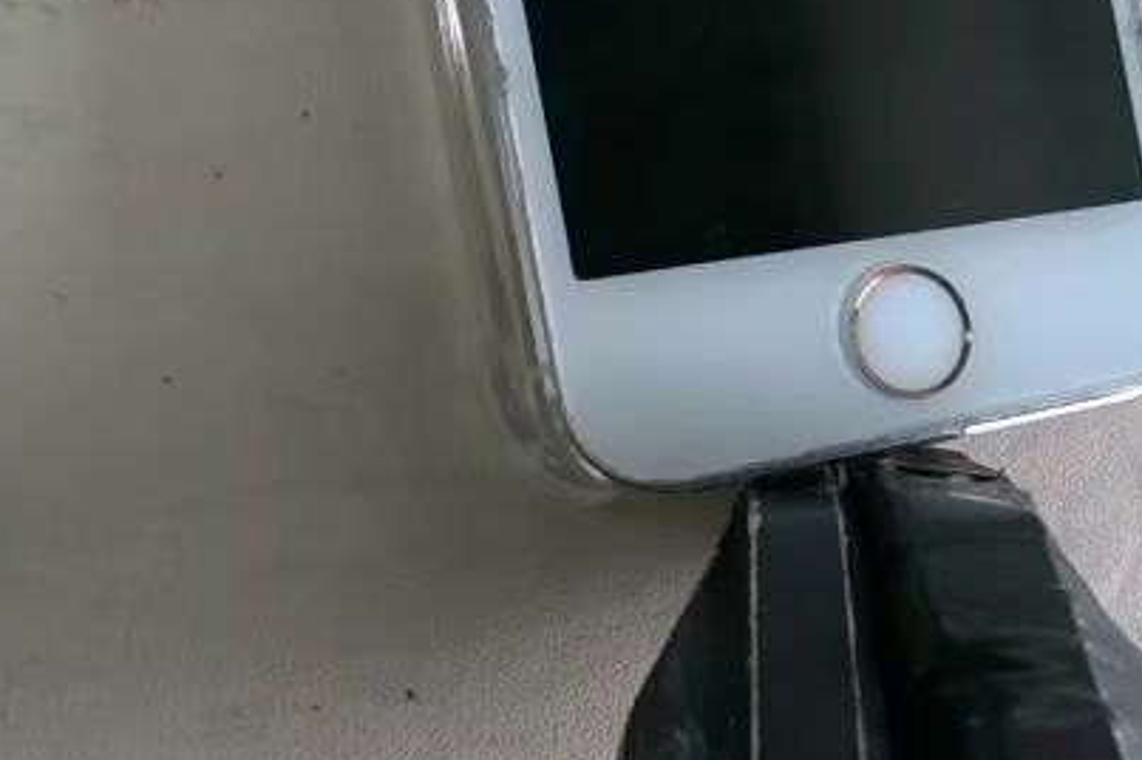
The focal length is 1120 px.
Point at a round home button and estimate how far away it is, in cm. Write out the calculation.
Pixel: (908, 316)
Edge pixels: (909, 267), (909, 398)
Size in pixels = 398 − 267 = 131 px
Actual size ≈ 1.1 cm
Depth = focal length × actual size ÷ size in pixels = 1120 × 1.1 ÷ 131 = 9.4 cm
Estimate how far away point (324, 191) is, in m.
0.088
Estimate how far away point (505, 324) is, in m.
0.084
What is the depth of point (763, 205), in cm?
8.6
